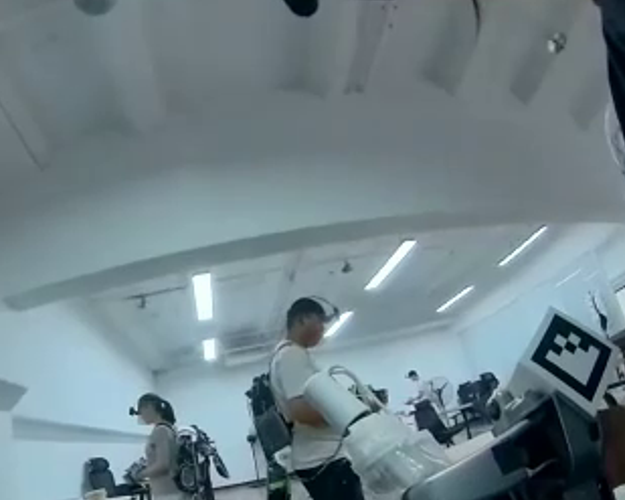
(1) Distance of the spot at (407, 254) from camera < 2.9 meters?
Solution: No.
(2) What's nearer the camera in this picture, the spot at (205, 300) or the spot at (227, 142)?
Solution: The spot at (227, 142), it seems.
(3) distance from the spot at (237, 73) to the spot at (179, 296), in m? Round it.
Solution: The distance is about 2.7 meters.
